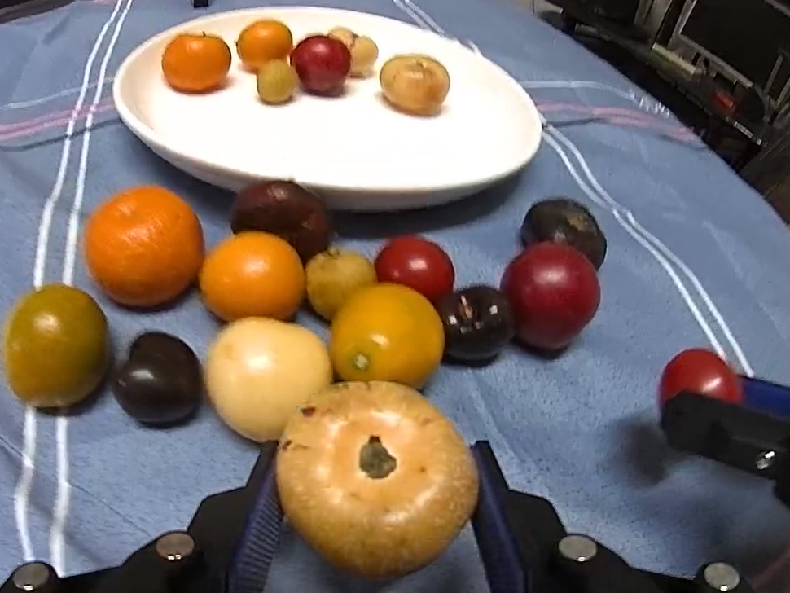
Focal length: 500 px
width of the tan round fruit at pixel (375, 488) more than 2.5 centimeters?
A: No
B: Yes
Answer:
B
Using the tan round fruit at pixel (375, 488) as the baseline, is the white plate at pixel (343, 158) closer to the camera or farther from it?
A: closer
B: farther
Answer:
B
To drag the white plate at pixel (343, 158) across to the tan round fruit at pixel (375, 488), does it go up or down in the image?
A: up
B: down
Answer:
B
